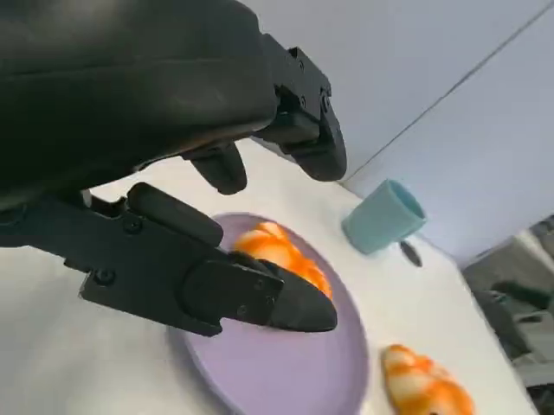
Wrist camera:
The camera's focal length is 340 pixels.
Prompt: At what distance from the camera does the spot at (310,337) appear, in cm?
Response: That's 32.0 cm.

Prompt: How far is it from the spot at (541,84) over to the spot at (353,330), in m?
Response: It's about 0.411 m.

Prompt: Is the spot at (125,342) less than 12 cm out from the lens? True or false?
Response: False

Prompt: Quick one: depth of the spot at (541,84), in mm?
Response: 446 mm from the camera.

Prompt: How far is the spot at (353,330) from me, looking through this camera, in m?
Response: Close to 0.338 m.

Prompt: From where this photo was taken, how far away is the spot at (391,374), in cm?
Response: 34.6 cm.

